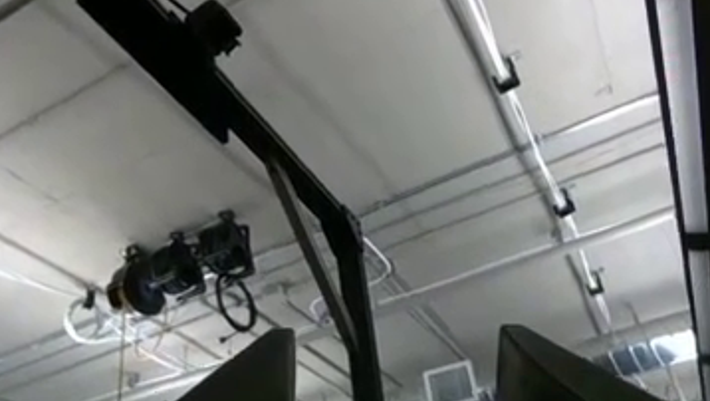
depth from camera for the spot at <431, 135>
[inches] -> roughly 112.9 in
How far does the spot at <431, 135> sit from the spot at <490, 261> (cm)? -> roughly 111.0 cm
